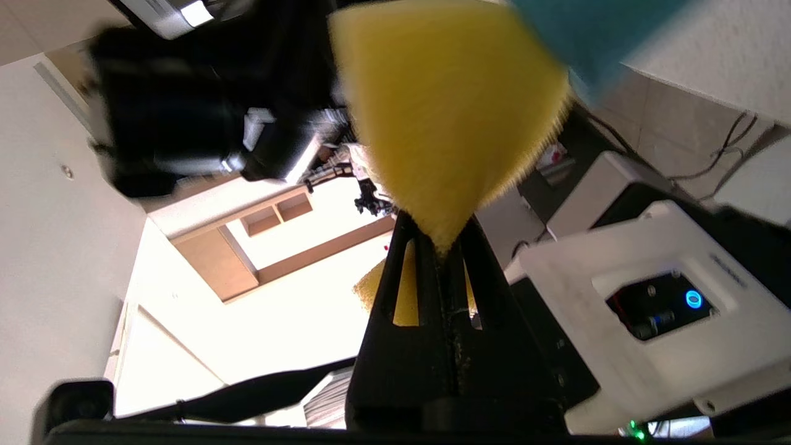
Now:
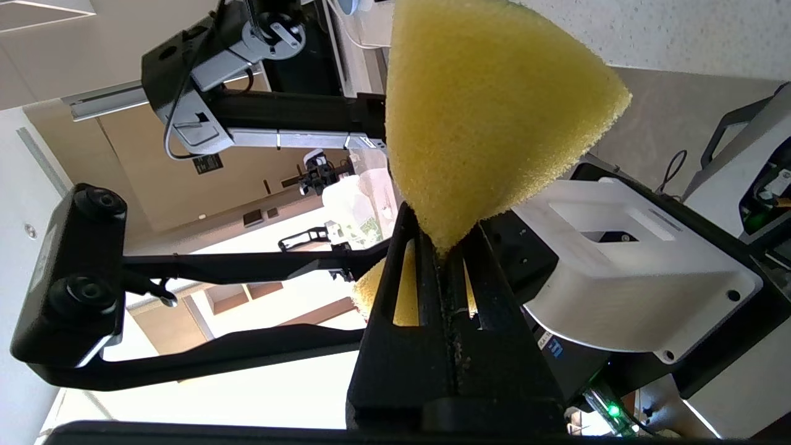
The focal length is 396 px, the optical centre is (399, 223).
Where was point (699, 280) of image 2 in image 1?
[760, 369]
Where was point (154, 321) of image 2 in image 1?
[194, 249]
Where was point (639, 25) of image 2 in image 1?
[736, 52]
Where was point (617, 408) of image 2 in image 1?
[642, 434]
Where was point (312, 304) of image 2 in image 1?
[341, 229]
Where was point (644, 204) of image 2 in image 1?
[704, 246]
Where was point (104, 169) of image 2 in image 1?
hidden
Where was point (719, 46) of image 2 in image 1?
out of view
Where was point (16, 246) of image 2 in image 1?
[57, 188]
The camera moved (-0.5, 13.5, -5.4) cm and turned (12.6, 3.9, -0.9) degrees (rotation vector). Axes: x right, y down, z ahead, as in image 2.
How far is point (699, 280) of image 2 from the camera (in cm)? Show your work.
Same point in image 1: (760, 369)
Lens distortion: small
Corrected for the turn = (760, 369) rotated by (-12.6, -3.9, 0.9) degrees = (747, 472)
Parallax in y = 472 - 280 = 192 px
Pixels from centre = 472 - 223 = 249 px
Depth = (focal length * move down - pixels from centre * move ahead) / parallax = (396 * 13.5 - 249 * (-5.4)) / 192 = (5346 - (-1344.6)) / 192 = 6690.6 / 192 = 34.8 cm
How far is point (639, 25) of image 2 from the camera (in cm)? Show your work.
Same point in image 1: (736, 52)
Lens distortion: small
Corrected for the turn = (736, 52) rotated by (-12.6, -3.9, 0.9) degrees = (675, 158)
Parallax in y = 158 - 25 = 133 px
Pixels from centre = 158 - 223 = -65 px
Depth = (focal length * move down - pixels from centre * move ahead) / parallax = (396 * 13.5 - (-65) * (-5.4)) / 133 = (5346 - 351) / 133 = 4995 / 133 = 37.6 cm
